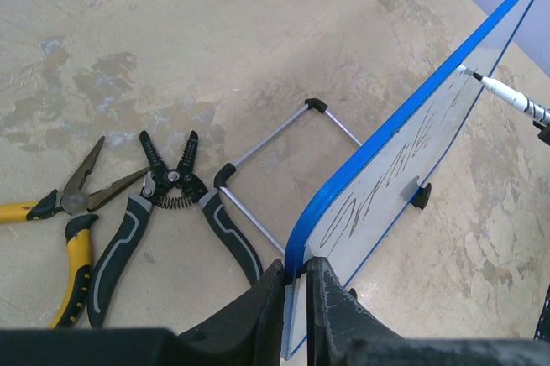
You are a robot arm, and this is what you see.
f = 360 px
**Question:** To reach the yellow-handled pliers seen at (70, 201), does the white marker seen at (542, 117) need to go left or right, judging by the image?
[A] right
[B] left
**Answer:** [B]

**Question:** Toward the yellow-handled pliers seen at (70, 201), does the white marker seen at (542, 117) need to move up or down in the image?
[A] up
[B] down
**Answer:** [B]

